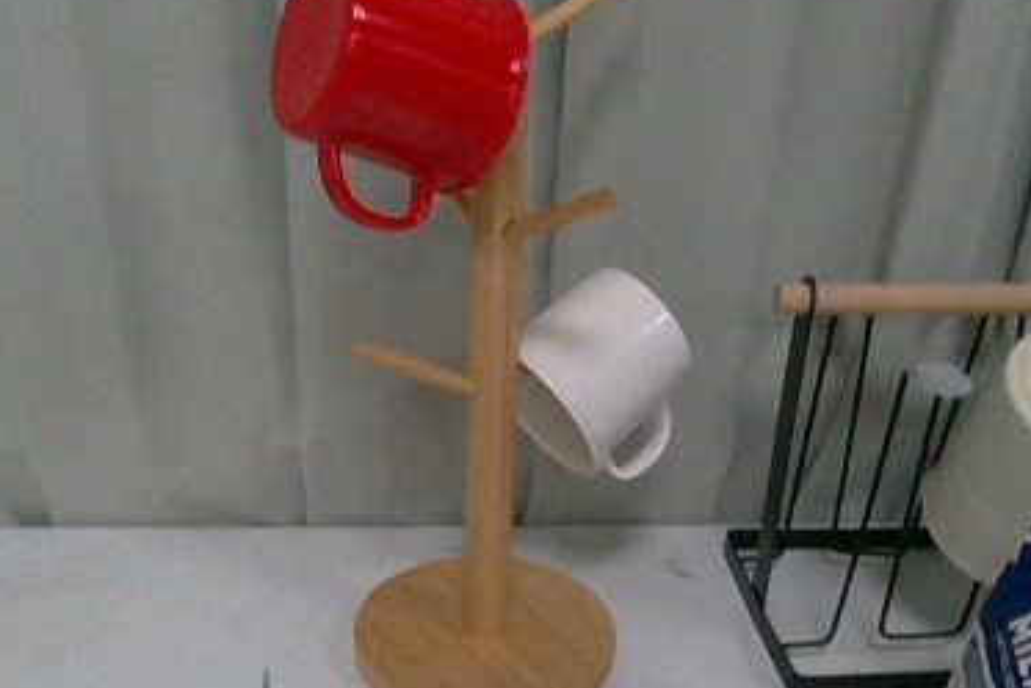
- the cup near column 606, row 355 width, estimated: 84 millimeters.
